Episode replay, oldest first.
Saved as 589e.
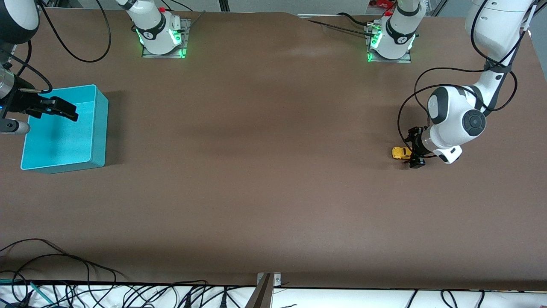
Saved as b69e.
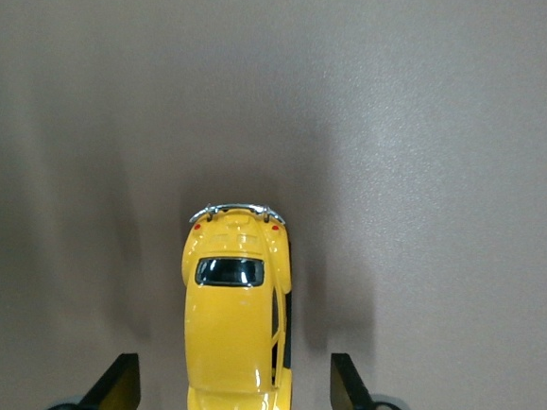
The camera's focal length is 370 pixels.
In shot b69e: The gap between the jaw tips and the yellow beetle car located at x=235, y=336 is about 32 millimeters.
